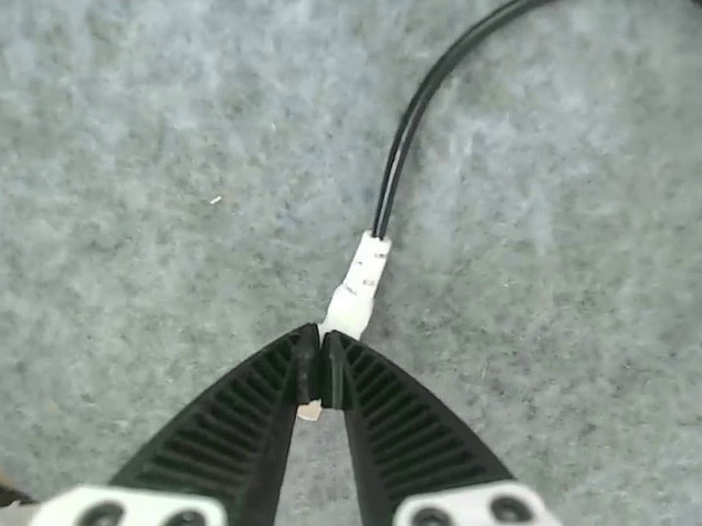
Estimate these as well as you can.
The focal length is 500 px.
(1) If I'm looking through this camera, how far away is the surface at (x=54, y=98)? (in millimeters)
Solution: 116 mm
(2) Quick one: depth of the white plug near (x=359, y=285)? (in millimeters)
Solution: 131 mm
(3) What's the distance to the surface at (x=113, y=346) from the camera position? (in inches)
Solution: 5.7 in
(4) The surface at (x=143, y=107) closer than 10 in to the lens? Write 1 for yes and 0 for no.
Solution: 1
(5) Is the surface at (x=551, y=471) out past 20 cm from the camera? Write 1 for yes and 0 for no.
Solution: 0
